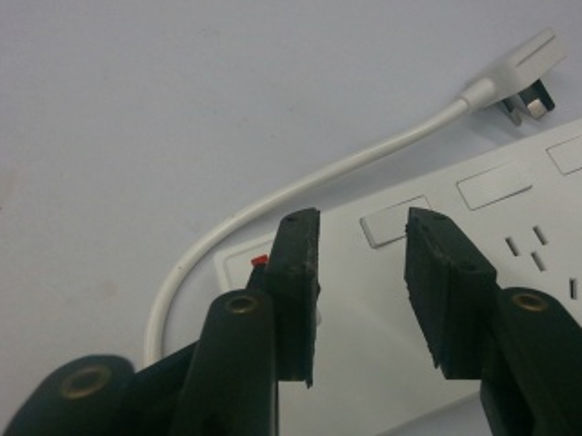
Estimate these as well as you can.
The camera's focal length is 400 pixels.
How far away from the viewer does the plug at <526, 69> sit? 16.7 cm
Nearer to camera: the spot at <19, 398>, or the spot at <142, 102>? The spot at <19, 398>
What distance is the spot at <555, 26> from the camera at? 21.3 cm
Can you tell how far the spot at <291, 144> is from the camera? 20.7 cm
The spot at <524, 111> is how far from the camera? 19.1 cm
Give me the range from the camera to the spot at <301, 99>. 21.6 cm
